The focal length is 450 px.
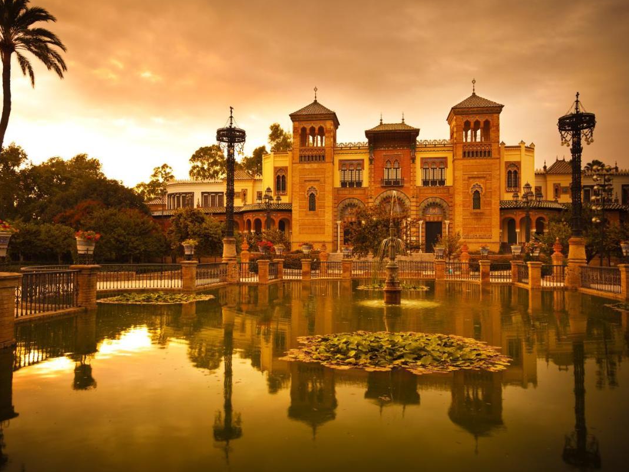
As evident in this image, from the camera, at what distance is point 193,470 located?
3.52 m

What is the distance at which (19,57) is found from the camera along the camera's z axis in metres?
21.9

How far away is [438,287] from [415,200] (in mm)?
25980

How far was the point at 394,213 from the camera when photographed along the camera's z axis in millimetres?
40267

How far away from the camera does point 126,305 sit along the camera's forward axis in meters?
13.4

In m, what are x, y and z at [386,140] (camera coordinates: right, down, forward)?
(7.51, -10.02, 47.60)

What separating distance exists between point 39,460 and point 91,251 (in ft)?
31.4

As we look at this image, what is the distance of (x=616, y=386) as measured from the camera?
5845 mm

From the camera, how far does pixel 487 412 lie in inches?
191

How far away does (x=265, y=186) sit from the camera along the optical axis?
52288mm

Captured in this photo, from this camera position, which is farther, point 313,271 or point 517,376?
point 313,271

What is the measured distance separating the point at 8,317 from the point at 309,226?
40497mm

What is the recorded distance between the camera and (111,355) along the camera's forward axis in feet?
23.7

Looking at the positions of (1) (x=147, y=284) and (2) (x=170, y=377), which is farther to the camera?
(1) (x=147, y=284)

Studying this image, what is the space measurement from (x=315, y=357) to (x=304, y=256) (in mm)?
22768

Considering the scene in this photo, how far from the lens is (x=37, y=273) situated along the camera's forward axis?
10655 mm

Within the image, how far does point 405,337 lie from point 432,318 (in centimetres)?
359

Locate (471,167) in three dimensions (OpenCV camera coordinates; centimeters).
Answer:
(1558, -683, 4548)

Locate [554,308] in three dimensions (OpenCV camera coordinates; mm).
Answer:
(7243, 2185, 13867)

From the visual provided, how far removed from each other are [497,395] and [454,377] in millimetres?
726

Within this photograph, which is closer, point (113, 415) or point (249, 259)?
point (113, 415)

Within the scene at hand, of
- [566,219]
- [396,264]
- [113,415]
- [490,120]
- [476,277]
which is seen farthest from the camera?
[490,120]

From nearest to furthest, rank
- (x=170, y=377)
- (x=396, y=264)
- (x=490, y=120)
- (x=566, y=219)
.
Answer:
1. (x=170, y=377)
2. (x=396, y=264)
3. (x=566, y=219)
4. (x=490, y=120)
